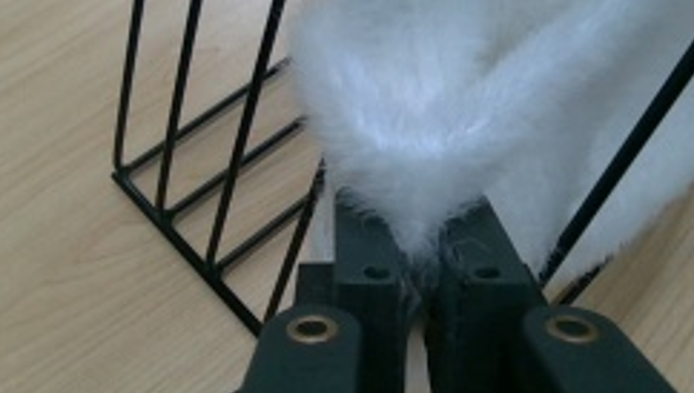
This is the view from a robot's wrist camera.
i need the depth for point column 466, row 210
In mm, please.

Around 95 millimeters

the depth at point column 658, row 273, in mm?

Around 224 millimeters

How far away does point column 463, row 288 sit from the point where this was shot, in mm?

Around 76 millimeters

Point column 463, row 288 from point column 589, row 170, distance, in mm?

Around 58 millimeters

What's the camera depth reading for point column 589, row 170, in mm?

Around 121 millimeters

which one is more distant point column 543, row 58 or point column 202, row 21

Point column 202, row 21

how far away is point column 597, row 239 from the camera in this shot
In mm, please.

Around 146 millimeters

